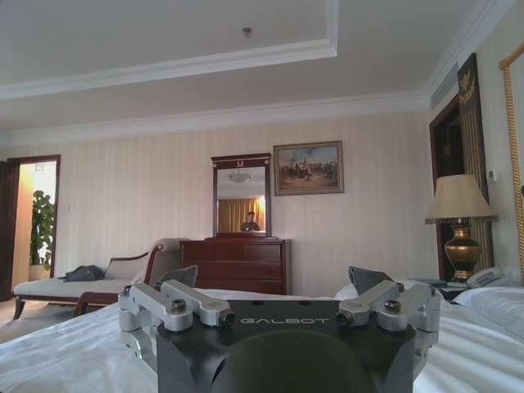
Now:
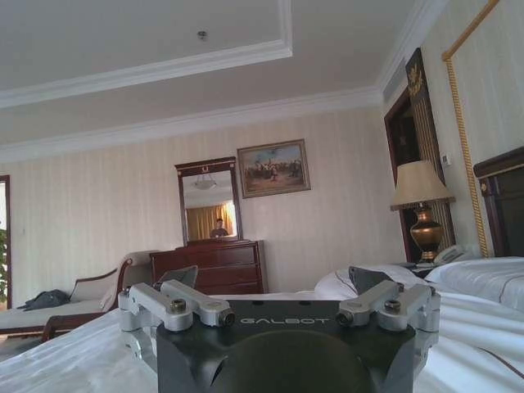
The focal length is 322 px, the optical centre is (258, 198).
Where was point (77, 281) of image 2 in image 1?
[112, 259]
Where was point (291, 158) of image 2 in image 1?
[327, 159]
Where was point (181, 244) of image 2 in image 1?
[210, 234]
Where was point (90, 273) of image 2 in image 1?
[124, 253]
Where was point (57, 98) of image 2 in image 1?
[107, 86]
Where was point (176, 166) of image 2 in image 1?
[212, 158]
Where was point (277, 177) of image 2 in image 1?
[311, 177]
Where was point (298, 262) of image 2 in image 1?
[324, 265]
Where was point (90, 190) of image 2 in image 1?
[130, 175]
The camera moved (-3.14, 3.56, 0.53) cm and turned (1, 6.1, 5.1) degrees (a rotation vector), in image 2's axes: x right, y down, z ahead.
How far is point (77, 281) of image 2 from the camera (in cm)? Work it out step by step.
Same point in image 1: (112, 259)
Lens distortion: small
With the camera's turn undone = (112, 259) rotated by (-1, -6.1, -5.1) degrees = (75, 284)
Parallax in y = 284 - 281 = 3 px, too small to triangulate
Depth: about 368.9 cm
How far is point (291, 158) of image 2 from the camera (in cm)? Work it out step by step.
Same point in image 1: (327, 159)
Lens distortion: small
With the camera's turn undone = (327, 159) rotated by (-1, -6.1, -5.1) degrees = (288, 161)
Parallax in x = 288 - 291 = -3 px, too small to triangulate
Depth: about 359.5 cm
